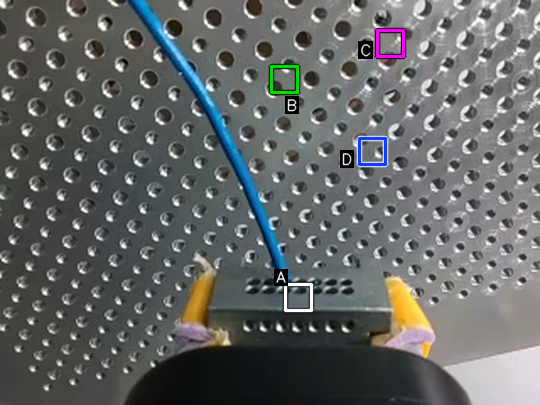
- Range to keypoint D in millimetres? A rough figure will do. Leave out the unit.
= 287
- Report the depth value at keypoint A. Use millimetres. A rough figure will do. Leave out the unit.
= 113
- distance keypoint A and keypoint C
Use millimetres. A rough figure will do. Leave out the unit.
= 186
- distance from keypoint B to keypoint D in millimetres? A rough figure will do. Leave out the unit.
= 65
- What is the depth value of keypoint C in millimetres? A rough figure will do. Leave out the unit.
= 258
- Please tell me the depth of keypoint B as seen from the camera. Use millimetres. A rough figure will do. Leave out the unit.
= 266
